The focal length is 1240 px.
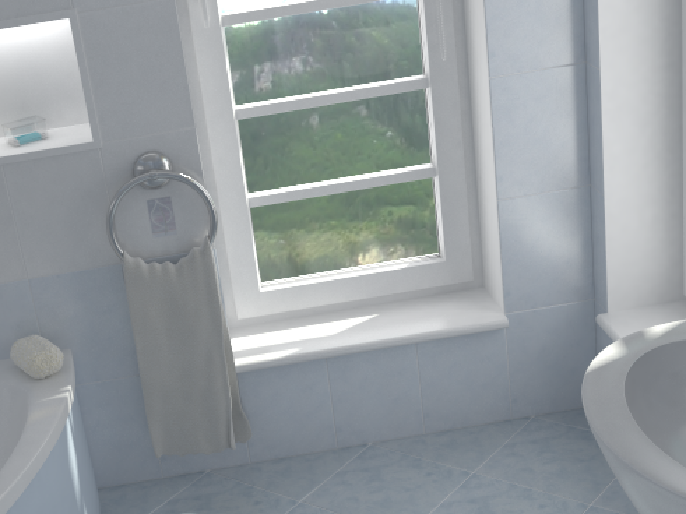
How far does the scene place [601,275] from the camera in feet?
11.2

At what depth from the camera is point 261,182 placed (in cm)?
345

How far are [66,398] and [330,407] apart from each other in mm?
806

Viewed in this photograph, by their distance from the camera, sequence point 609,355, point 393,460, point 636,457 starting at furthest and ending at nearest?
point 393,460
point 609,355
point 636,457

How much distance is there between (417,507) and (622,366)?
4.23 ft

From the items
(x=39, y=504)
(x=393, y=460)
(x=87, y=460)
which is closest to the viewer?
(x=39, y=504)

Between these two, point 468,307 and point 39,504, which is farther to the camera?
point 468,307

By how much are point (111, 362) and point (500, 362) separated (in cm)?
109

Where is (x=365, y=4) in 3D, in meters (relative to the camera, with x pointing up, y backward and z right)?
(0.67, -3.33, 0.06)

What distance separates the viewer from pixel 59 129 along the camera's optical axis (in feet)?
10.8

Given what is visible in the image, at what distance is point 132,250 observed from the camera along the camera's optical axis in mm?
3241

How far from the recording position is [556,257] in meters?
3.45

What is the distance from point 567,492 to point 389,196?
3.08 ft

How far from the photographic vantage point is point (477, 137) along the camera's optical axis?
346 cm

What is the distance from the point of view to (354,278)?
3.58 meters

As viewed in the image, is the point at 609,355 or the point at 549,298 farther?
the point at 549,298

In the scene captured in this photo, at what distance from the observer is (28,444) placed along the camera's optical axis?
9.27 feet

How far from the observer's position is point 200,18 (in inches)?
128

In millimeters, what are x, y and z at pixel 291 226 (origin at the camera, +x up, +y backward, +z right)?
(85, -3512, -147)

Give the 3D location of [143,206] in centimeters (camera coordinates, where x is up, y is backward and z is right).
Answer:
(13, -320, -52)

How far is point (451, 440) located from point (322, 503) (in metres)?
0.45

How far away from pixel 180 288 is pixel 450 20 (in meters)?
1.01
